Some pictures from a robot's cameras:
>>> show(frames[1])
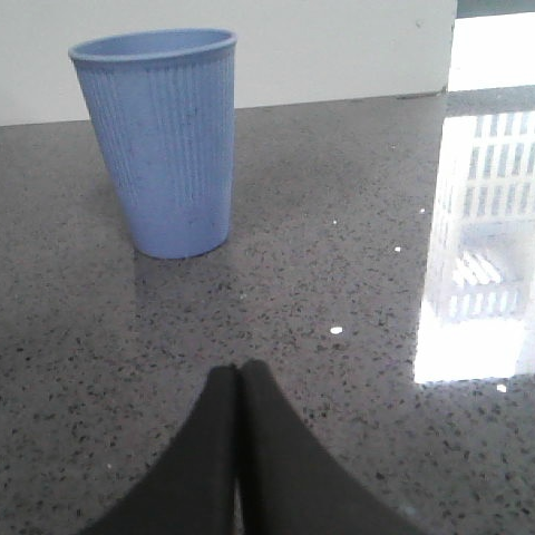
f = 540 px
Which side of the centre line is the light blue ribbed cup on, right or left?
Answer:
left
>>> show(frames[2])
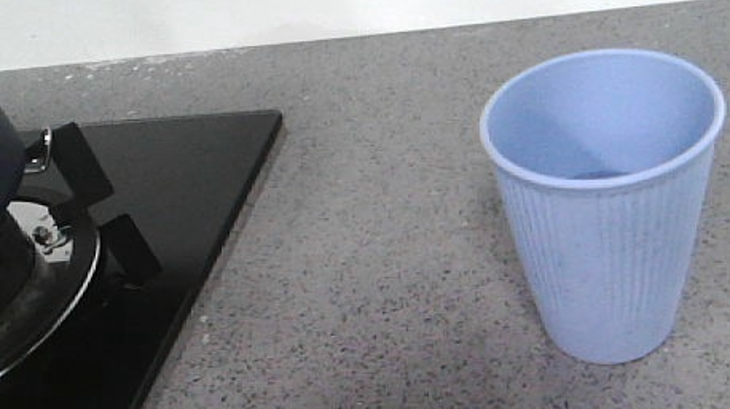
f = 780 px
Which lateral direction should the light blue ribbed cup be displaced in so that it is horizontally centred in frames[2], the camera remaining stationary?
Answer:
left
